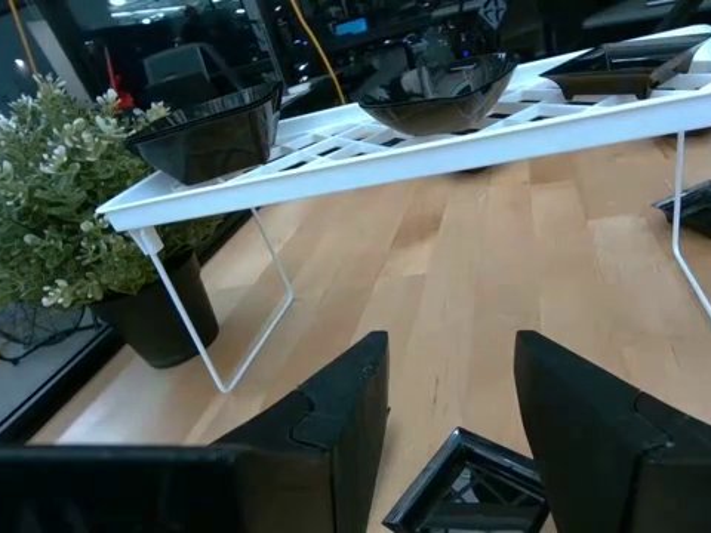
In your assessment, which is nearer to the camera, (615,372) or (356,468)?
(356,468)

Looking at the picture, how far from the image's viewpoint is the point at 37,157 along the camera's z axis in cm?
31.0

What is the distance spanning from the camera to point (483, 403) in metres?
0.273

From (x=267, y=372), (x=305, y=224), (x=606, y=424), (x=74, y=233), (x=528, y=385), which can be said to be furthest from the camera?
(x=305, y=224)

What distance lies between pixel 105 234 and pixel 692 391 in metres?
0.355

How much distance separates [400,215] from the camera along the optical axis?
551 millimetres

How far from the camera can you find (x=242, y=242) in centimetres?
62.4

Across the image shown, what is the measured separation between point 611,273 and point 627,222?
0.267ft

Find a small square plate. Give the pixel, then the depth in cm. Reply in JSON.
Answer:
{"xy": [470, 481], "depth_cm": 22.7}

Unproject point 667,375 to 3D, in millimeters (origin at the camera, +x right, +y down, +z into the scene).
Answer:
(173, 60, 247)

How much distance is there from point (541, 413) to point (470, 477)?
6.44 inches

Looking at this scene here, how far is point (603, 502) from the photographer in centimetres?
6.4

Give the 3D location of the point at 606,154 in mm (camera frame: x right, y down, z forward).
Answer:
(294, -131, 533)

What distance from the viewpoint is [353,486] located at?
0.070 meters

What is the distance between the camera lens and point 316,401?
2.86 inches

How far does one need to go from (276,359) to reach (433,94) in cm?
22.7

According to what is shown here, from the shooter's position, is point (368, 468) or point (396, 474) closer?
point (368, 468)

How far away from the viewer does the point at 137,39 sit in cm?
370.2
